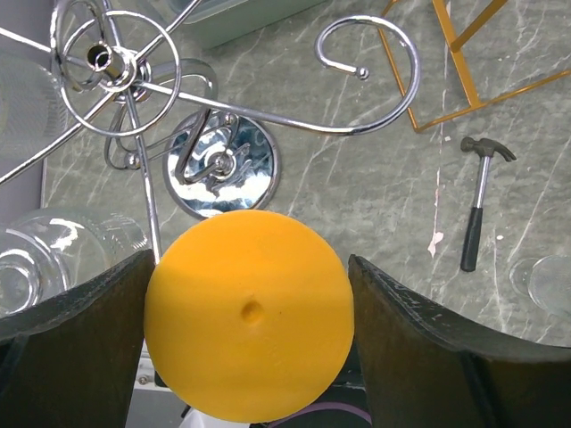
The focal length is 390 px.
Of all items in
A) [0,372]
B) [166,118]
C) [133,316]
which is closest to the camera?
[0,372]

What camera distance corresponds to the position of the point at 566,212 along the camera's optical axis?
50.3 cm

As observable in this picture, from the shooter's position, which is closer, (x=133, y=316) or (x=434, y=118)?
(x=133, y=316)

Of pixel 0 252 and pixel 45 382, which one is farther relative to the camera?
pixel 0 252

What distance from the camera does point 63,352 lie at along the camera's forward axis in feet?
0.259

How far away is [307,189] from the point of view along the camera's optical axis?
49.2 centimetres

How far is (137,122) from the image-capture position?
17.1 cm

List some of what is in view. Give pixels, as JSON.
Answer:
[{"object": "round-footed orange wine glass", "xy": [249, 312]}]

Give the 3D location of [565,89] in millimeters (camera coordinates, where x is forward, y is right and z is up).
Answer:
(504, 357, 159)

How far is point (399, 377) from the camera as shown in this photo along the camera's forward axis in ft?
0.300

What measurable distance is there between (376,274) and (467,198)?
0.432 meters

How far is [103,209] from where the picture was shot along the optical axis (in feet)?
1.591

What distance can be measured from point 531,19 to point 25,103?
1.893 ft

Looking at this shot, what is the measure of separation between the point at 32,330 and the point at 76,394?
0.072 feet

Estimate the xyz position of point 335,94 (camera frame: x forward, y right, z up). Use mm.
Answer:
(494, 64, 152)

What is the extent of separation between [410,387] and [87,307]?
76 mm

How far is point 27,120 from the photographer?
0.233 meters

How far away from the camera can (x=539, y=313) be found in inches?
19.73
